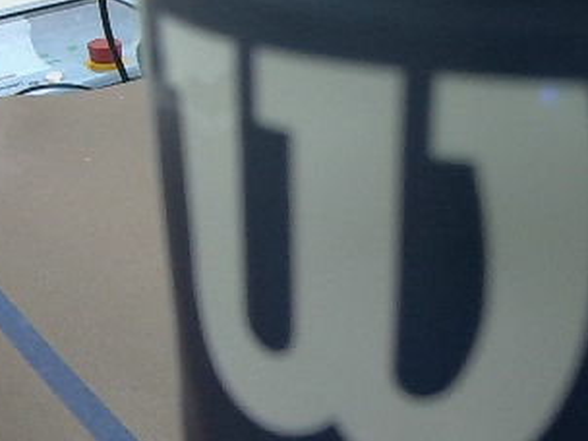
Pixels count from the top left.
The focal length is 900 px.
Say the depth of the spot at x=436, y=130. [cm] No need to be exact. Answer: 13 cm
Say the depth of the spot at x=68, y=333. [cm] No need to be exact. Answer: 36 cm
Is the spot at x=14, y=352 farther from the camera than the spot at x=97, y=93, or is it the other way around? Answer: the spot at x=97, y=93
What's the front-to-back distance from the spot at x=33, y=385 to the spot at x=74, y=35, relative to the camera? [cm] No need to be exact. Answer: 53 cm
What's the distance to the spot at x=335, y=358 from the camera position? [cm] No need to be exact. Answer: 15 cm
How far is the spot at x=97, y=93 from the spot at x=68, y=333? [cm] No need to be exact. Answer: 23 cm
